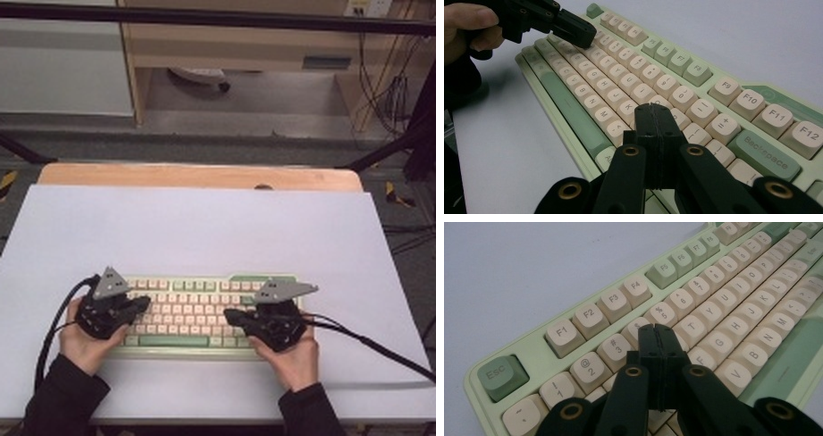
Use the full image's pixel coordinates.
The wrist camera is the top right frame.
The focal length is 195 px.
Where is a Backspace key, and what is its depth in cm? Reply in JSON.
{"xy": [763, 153], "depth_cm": 11.5}
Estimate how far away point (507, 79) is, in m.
0.259
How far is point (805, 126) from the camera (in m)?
0.116
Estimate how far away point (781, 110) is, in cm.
12.5
